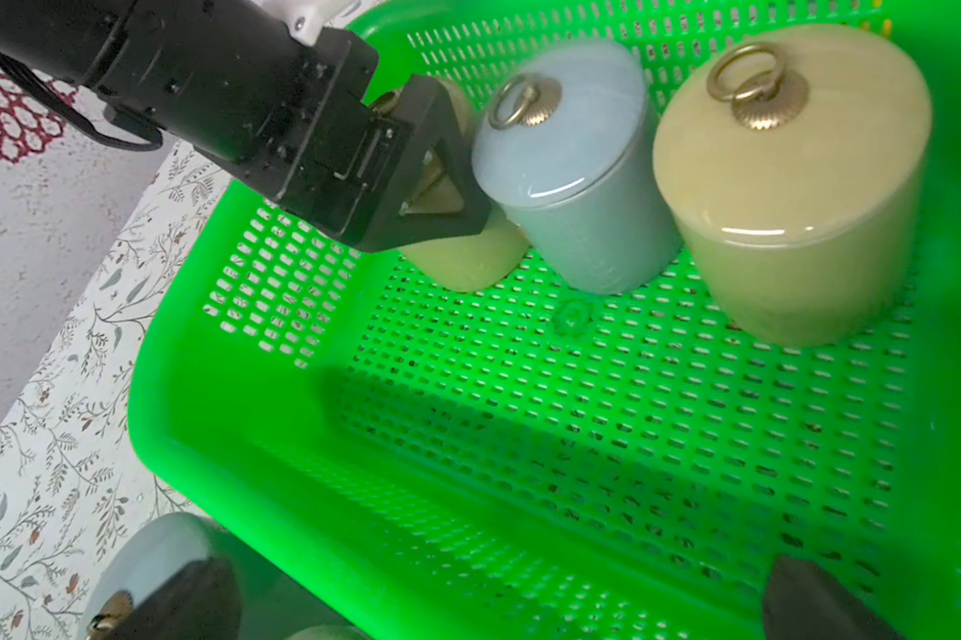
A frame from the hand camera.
Depth of the green basket at (532, 467) from the viewer? (in mm) Digits only. Answer: 269
How far is it, along the gripper's heading, from the fingertips to the blue-grey canister at (566, 137)? (in mm) Digits only. Answer: 161
Determine the lateral and vertical displacement of the end effector required to align it with the blue-grey canister at (566, 137) in the end effector's frame. (in mm) Digits only. Use signs: + is right and up. Answer: [25, 31]
Could you tell me how far to the left or right the green basket at (532, 467) is from the fingers? (in mm) Digits only. Count right as positive. Answer: 14
